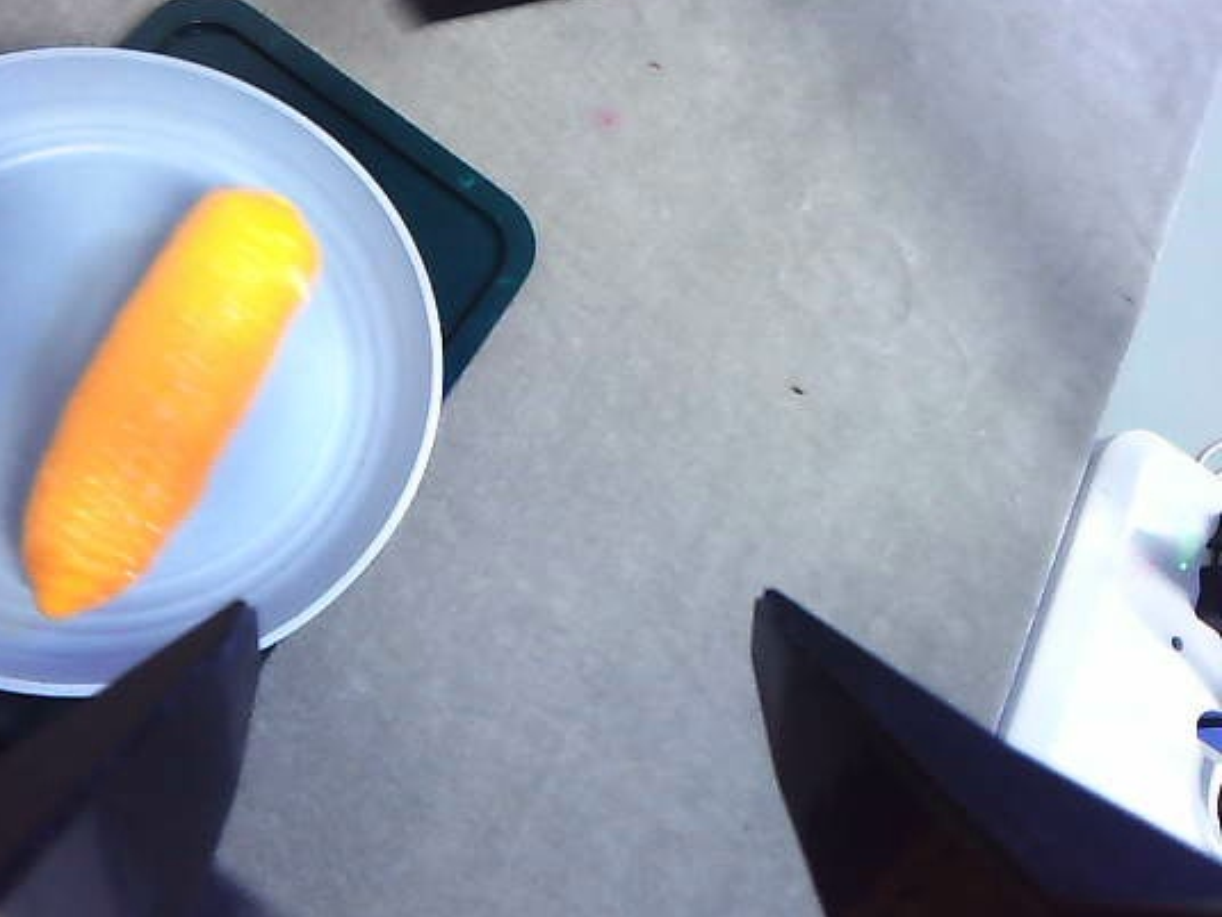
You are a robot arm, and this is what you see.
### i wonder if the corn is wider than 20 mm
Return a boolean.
true

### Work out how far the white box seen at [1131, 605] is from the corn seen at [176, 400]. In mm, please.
385 mm

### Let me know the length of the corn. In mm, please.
146 mm

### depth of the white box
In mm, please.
429 mm

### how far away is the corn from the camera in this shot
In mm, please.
306 mm

